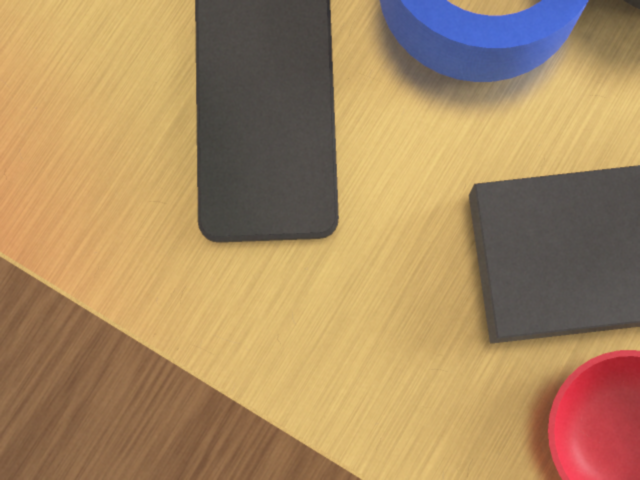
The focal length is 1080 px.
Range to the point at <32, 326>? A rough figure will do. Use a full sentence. The point at <32, 326> has a depth from the camera of 120 centimeters.
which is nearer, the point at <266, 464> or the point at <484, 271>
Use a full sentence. Between the point at <266, 464> and the point at <484, 271>, the one closer to the camera is the point at <484, 271>.
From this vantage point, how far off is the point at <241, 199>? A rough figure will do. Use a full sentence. The picture puts the point at <241, 199> at a depth of 55 centimeters.
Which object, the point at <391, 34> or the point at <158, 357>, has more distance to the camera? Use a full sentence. Between the point at <391, 34> and the point at <158, 357>, the one lying at greater depth is the point at <158, 357>.
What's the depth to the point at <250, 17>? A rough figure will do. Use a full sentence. Measured from the camera, the point at <250, 17> is 57 centimeters away.
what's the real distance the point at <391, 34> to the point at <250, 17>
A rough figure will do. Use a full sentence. The 3D distance between the point at <391, 34> and the point at <250, 17> comes to 8 centimeters.
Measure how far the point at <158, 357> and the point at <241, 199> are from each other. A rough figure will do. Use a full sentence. The point at <158, 357> and the point at <241, 199> are 67 centimeters apart.
